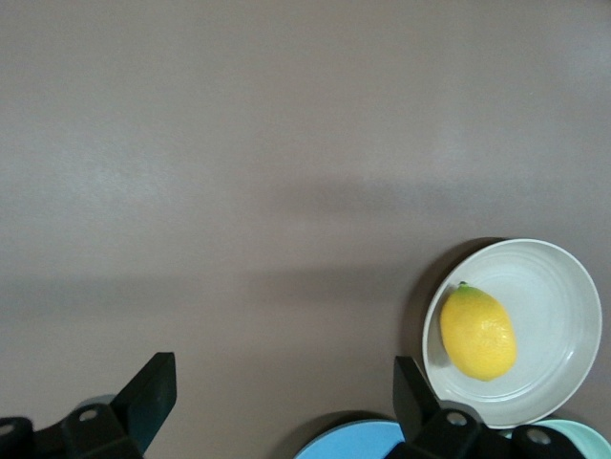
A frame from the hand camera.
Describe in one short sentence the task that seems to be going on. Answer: The gripper seems to be picking up a lemon from a dish or placing one in it.
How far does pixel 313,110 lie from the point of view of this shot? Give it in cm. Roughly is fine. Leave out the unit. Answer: 34
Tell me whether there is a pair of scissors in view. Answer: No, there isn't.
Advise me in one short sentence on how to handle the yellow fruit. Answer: Grip it gently around its middle so it doesn't get squashed or roll away.
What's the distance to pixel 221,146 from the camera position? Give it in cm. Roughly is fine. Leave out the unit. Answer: 33
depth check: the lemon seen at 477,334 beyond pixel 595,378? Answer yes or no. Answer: no
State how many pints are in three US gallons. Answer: There are 24 US pints in three US gallons.
